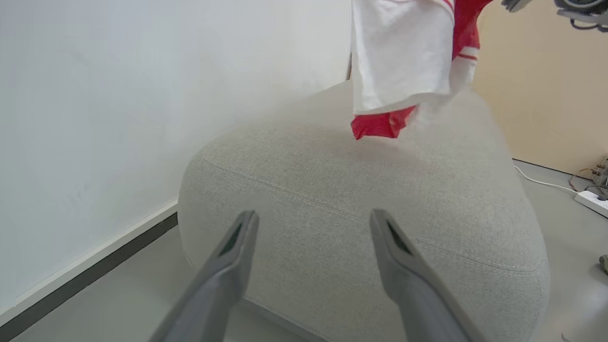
Question: If I'm looking through this camera, how far away is the power strip at pixel (604, 204) in cm? Spell it out.
Answer: One hundred four centimetres.

Question: Need depth of the point at (476, 111) from the camera. Give it in cm. Spell it out.
Answer: Sixty-nine centimetres.

Question: what is distance of the white wall at pixel (57, 121) to the camera
Give it in cm. Spell it out.
Answer: Forty-five centimetres.

Question: From this vantage point, how far off is the point at (476, 158) in cm? Spell it out.
Answer: Forty-six centimetres.

Question: Could you check which is nearer to the camera, the point at (103, 206) or the point at (391, 254)?
Answer: The point at (391, 254).

Question: Is the point at (541, 57) less than 200 centimetres out from the lens?
Answer: Yes.

Question: What is the direct line distance between the white wall at pixel (57, 121) and the power strip at pixel (604, 204) in cm? Spell it out.
Answer: One hundred seventy-four centimetres.

